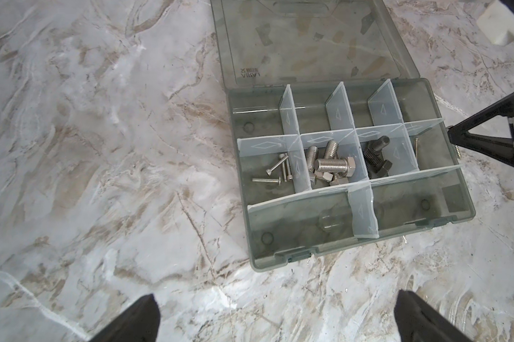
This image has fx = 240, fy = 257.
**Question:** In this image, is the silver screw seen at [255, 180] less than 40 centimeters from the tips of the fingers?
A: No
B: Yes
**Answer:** B: Yes

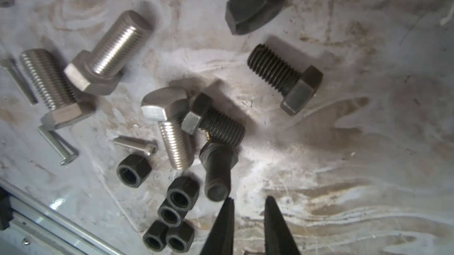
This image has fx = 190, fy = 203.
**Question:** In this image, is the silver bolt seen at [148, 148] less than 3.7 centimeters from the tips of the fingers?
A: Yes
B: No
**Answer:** B: No

